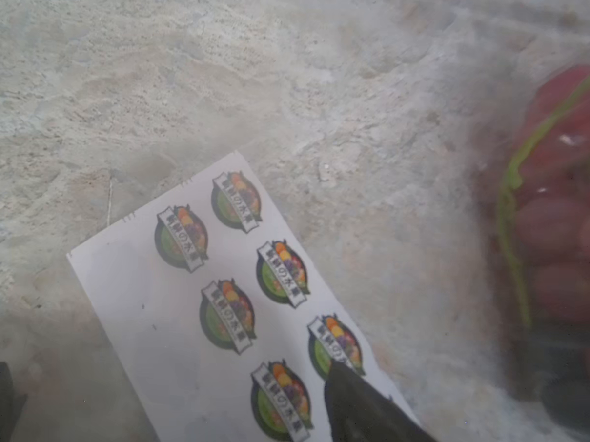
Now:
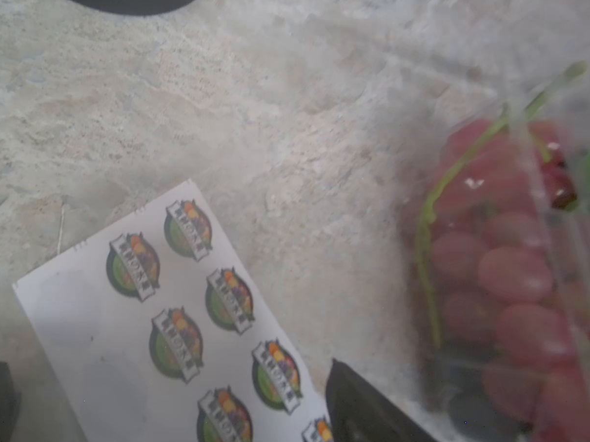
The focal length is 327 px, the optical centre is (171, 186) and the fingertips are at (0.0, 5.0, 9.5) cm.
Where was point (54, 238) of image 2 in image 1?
[104, 211]
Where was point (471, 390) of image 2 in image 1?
[571, 376]
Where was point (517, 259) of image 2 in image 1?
out of view
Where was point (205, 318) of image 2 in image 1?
[256, 290]
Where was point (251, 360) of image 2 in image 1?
[306, 334]
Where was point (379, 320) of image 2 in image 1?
[453, 297]
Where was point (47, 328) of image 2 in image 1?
[100, 296]
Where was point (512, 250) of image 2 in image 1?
out of view
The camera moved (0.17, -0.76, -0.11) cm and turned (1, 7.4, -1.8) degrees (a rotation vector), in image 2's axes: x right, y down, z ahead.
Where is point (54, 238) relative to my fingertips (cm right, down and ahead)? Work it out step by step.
In image 1: (104, 211)
Lens distortion: small
Without the rotation = (104, 211) rotated by (-1, -7.4, 1.8) degrees = (58, 215)
Disparity in y = 215 − 238 = -23 px
Pixels from centre = 215 − 186 = 29 px
Depth = (focal length × move down − pixels from centre × move ahead) / disparity = (327 × (-0.76) − 29 × (-0.11)) / (-23) = (-248.52 − (-3.19)) / (-23) = -245.33 / (-23) = 10.7 cm
Right of the camera = (x − centre x) × depth / focal length = (54 − 171) × 10.7 / 327 = -3.8 cm
Down from the camera = (y − centre y) × depth / focal length = (238 − 186) × 10.7 / 327 = 1.7 cm
Offset = (right, down, depth) − fingertips = (-3.8, 1.7, 10.7) − (0.0, 5.0, 9.5) = (-3.8, -3.3, 1.2) cm
Would closing now pinch that exact spot? no
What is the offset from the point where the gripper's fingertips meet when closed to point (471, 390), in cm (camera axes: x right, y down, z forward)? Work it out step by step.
In image 1: (571, 376)
Lens distortion: small
Without the rotation = (571, 376) rotated by (-1, -7.4, 1.8) degrees = (477, 369)
Disparity in y = 369 − 390 = -21 px
Pixels from centre = 369 − 186 = 183 px
Depth = (focal length × move down − pixels from centre × move ahead) / disparity = (327 × (-0.76) − 183 × (-0.11)) / (-21) = (-248.52 − (-20.13)) / (-21) = -228.39 / (-21) = 10.9 cm
Right of the camera ≈ 10.1 cm
Down from the camera ≈ 6.4 cm
Offset = (right, down, depth) − fingertips = (10.1, 6.4, 10.9) − (0.0, 5.0, 9.5) = (10.1, 1.4, 1.4) cm
Would closing now pinch that exact spot? no
